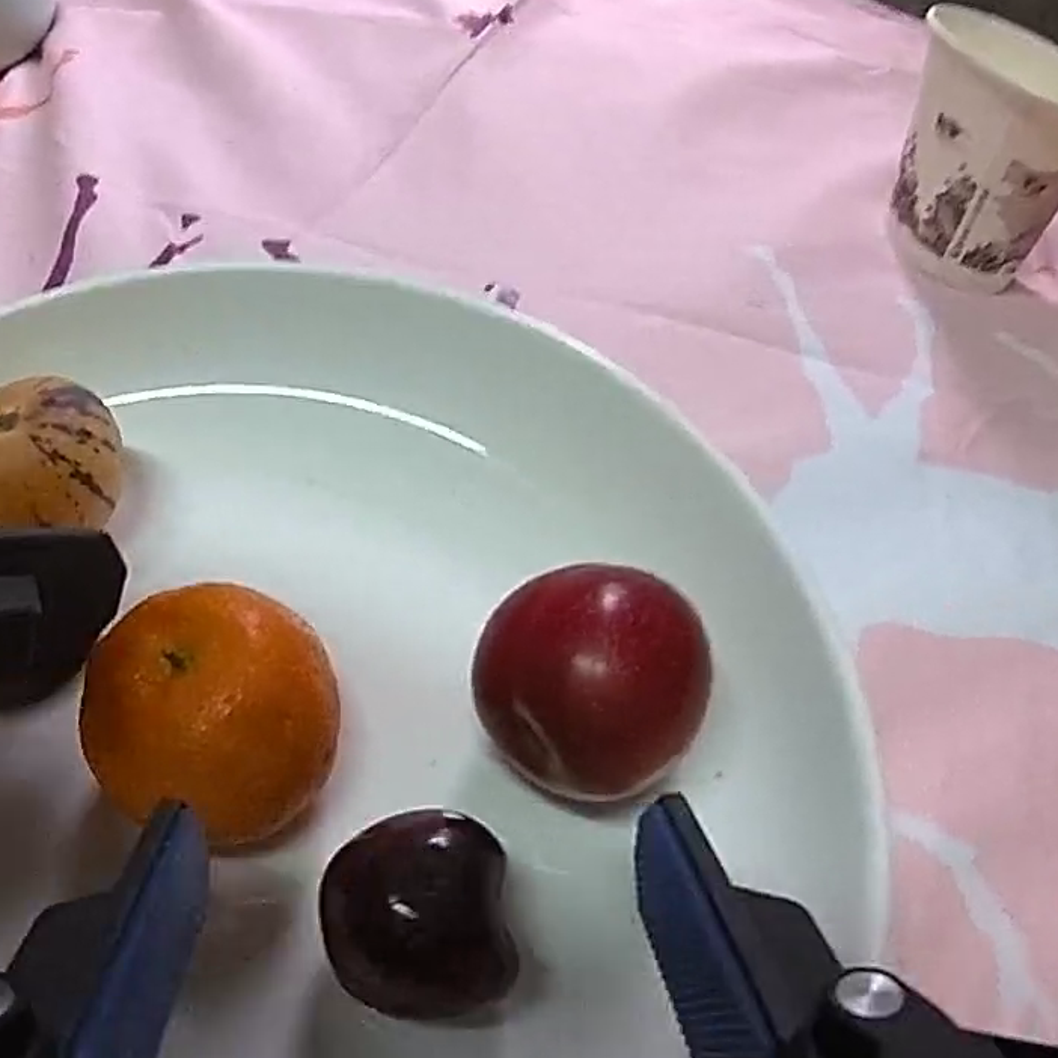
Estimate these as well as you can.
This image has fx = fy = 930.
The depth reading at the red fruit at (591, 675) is 14 cm.
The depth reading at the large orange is 14 cm.
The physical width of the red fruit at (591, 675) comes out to 4 cm.
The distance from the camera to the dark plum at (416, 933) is 13 cm.
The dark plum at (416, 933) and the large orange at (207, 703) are 5 cm apart.
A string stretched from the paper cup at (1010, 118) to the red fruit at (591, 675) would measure 22 cm.
